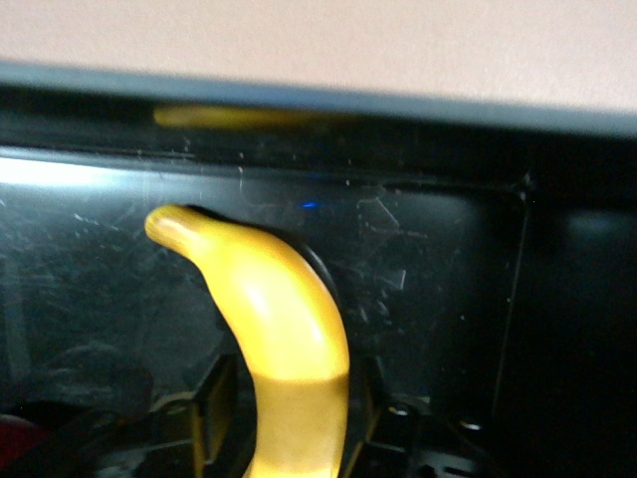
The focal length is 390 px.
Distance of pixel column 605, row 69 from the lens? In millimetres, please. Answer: Around 151 millimetres
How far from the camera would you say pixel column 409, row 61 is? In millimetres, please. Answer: Around 151 millimetres
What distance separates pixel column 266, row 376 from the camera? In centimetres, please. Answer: Around 13.8 centimetres
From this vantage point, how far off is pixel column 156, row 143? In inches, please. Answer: Around 5.2 inches
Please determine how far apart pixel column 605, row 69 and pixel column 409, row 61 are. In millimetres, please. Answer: Around 77 millimetres
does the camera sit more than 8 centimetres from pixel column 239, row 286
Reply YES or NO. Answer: YES
